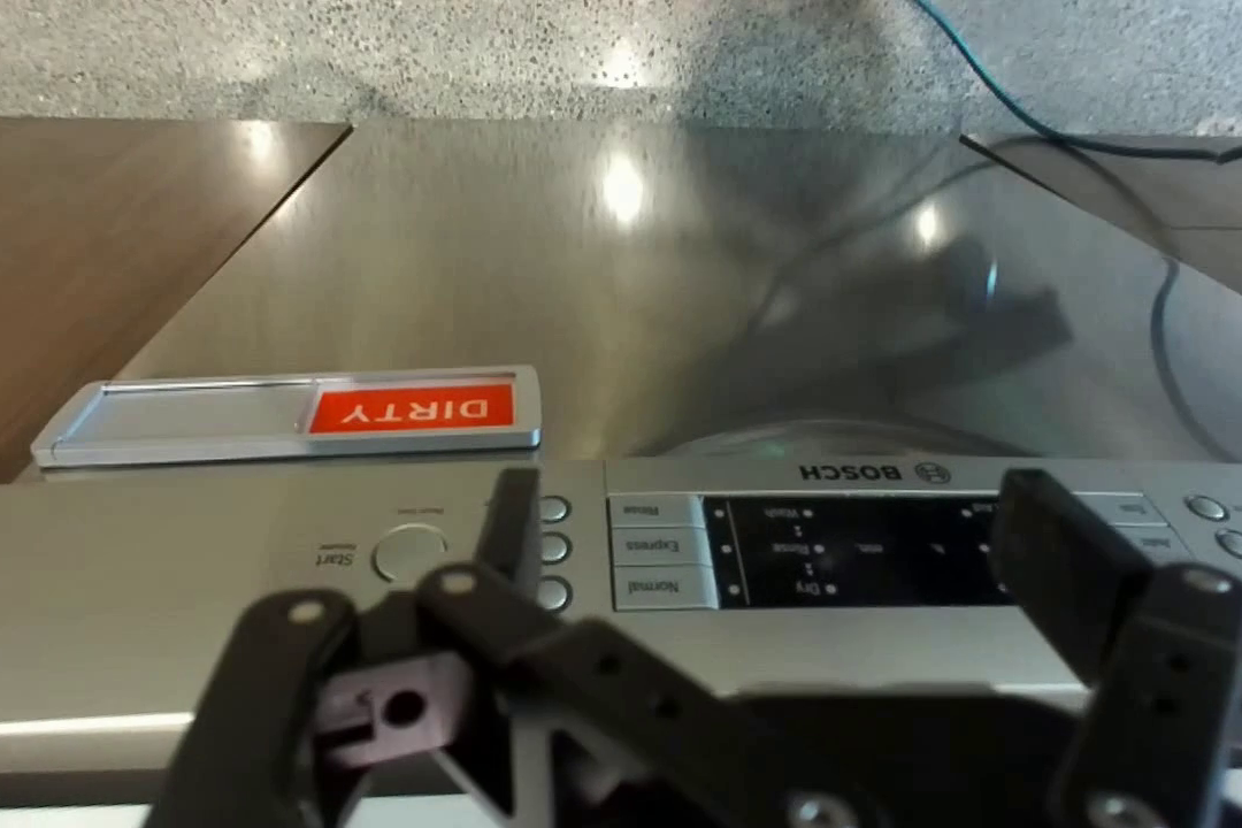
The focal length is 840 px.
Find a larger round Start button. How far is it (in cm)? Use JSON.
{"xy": [409, 554], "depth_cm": 25.0}
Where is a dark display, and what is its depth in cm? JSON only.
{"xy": [865, 553], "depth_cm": 25.6}
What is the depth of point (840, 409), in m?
0.35
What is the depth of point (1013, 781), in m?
0.08
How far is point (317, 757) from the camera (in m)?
0.09
